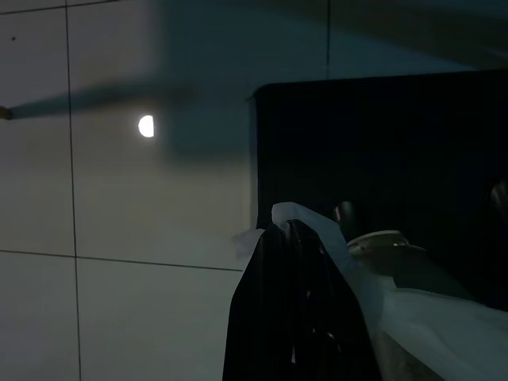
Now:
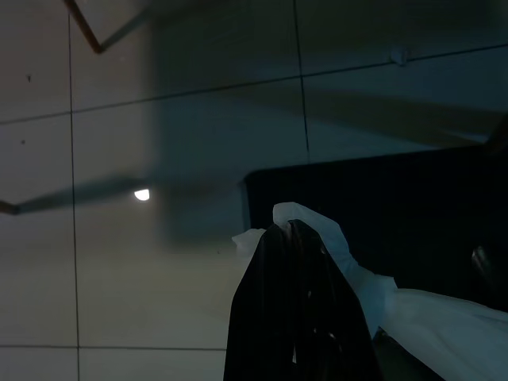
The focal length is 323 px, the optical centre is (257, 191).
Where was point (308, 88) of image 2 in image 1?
out of view
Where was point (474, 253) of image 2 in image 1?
[494, 189]
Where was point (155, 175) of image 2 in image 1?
[158, 82]
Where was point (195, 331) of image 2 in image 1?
[192, 249]
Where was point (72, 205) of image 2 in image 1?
[69, 113]
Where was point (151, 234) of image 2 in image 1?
[151, 148]
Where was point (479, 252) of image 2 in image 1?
[500, 188]
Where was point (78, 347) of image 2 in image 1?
[76, 256]
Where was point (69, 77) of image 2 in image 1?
out of view
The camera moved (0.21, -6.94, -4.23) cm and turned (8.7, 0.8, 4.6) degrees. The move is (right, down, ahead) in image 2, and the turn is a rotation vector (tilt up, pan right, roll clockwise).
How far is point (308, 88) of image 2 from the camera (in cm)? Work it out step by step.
Match in image 1: out of view, so can't triangulate
Depth ≈ 70.3 cm
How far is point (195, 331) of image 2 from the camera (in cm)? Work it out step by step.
Match in image 1: (192, 249)
Lens distortion: small
Corrected for the turn = (192, 249) rotated by (-8.7, -0.8, -4.6) degrees = (192, 307)
Shift in y = 307 - 331 = -24 px
Pixels from centre = 307 - 191 = 116 px
Depth = (focal length * move down - pixels from centre * move ahead) / shift = (323 * (-6.94) - 116 * (-4.23)) / (-24) = (-2241.62 - (-490.68)) / (-24) = -1750.94 / (-24) = 73.0 cm
